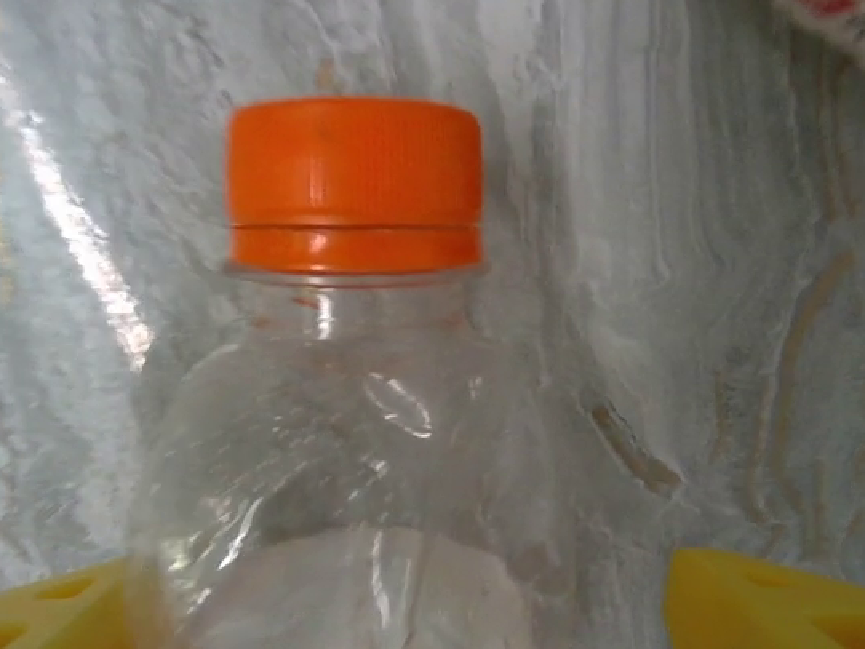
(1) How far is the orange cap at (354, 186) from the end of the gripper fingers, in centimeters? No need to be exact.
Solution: approximately 6 centimeters
